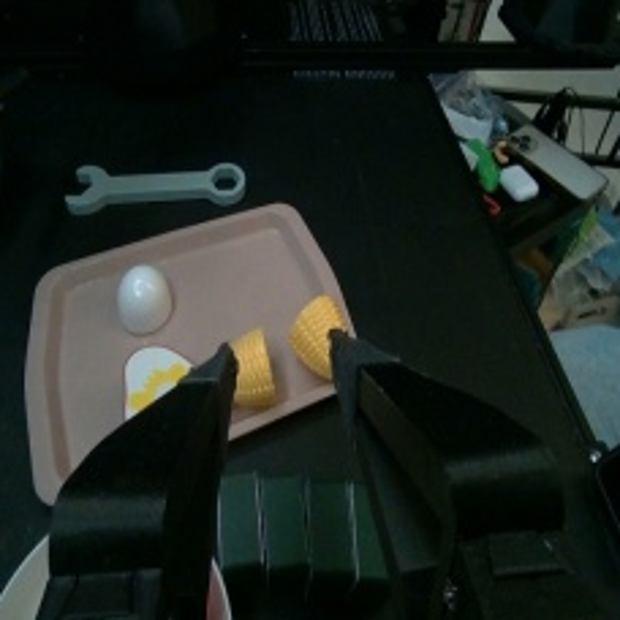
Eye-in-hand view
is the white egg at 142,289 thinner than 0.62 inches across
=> no
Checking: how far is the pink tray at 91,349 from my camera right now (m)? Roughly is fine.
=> roughly 0.30 metres
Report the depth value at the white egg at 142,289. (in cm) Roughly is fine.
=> roughly 31 centimetres
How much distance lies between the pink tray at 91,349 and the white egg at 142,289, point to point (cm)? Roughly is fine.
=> roughly 5 centimetres
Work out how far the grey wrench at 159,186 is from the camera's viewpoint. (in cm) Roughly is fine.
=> roughly 39 centimetres
